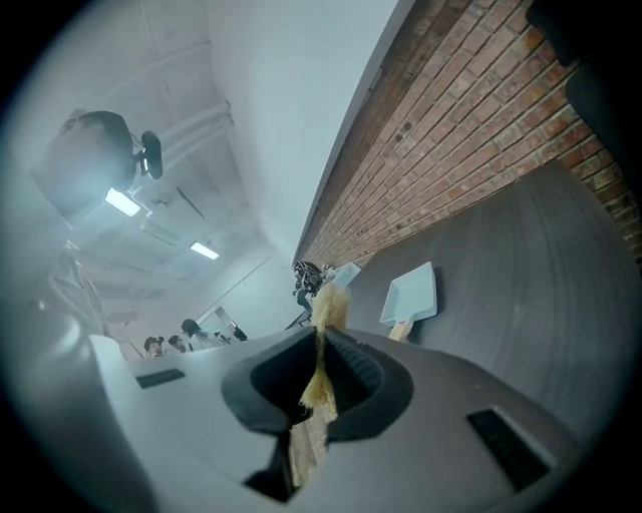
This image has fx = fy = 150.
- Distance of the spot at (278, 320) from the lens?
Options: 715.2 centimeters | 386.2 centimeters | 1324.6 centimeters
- 386.2 centimeters
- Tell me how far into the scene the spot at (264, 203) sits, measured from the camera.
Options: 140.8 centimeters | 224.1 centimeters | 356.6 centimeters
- 224.1 centimeters
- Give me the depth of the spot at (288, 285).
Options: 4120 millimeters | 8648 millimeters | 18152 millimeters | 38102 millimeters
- 4120 millimeters
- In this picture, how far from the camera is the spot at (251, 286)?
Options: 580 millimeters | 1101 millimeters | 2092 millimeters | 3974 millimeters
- 3974 millimeters
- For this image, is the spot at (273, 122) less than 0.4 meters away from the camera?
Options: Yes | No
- No
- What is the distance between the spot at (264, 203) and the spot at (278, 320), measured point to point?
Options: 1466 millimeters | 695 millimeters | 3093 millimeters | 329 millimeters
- 3093 millimeters
